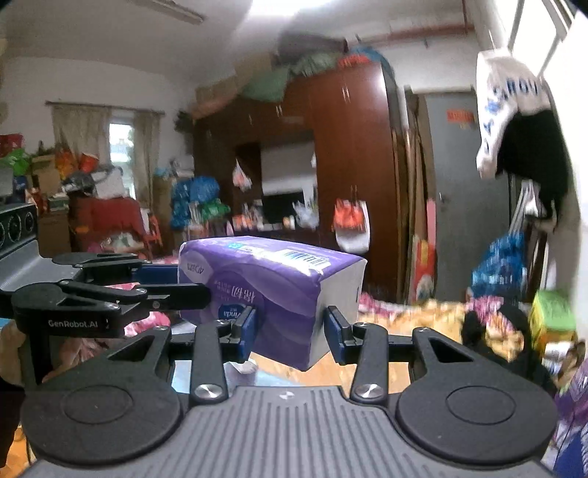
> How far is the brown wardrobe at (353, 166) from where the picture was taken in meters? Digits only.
2.36
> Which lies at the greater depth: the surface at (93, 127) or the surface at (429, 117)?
surface at (93, 127)
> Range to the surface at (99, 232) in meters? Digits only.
2.42
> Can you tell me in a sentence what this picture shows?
A black gripper holds a purple and white box in a cluttered room with a tall brown wardrobe and bags piled around.
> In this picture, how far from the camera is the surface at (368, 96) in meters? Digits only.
2.14
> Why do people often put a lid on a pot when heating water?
A lid traps heat, so the water boils faster and uses less energy.
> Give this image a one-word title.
Clutter
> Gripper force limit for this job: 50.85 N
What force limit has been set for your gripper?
50.85 N
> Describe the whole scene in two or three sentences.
Your gripper is holding a purple box with white ends in a busy, lived-in room. Behind it are a large dark brown wardrobe with things stacked on top, a grey door and a curtained window. Clothes, plastic bags and other belongings are heaped around the room.
